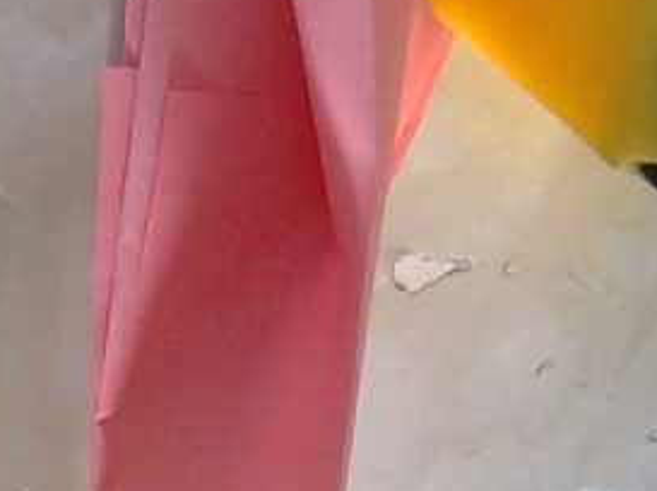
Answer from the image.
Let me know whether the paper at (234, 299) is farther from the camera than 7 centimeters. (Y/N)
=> Y
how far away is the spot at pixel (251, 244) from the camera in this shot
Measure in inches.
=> approximately 4.1 inches
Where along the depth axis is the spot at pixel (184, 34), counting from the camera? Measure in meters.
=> approximately 0.096 meters
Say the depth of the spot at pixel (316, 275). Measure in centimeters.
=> approximately 10.8 centimeters
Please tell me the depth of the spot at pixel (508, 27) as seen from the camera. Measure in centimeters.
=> approximately 9.4 centimeters
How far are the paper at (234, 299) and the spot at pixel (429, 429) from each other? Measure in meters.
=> approximately 0.038 meters
